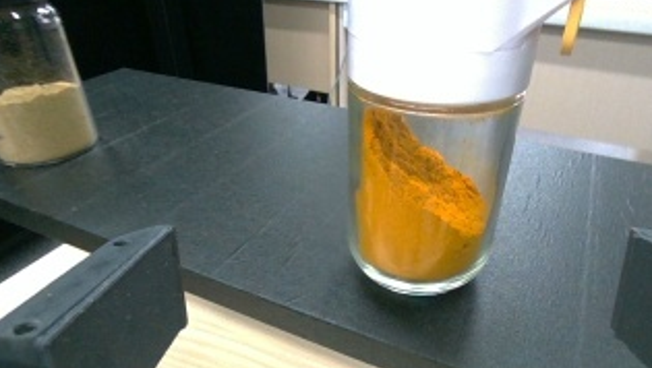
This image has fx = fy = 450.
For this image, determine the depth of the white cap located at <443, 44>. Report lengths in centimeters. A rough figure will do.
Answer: I'd say 13 cm.
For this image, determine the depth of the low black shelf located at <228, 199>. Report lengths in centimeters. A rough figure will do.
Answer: I'd say 24 cm.
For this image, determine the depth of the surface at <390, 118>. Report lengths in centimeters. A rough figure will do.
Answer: I'd say 15 cm.
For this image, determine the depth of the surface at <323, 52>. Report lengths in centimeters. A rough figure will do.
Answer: I'd say 189 cm.
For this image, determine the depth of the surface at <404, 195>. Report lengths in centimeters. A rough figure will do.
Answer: I'd say 16 cm.
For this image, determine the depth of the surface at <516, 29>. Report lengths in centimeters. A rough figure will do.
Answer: I'd say 13 cm.
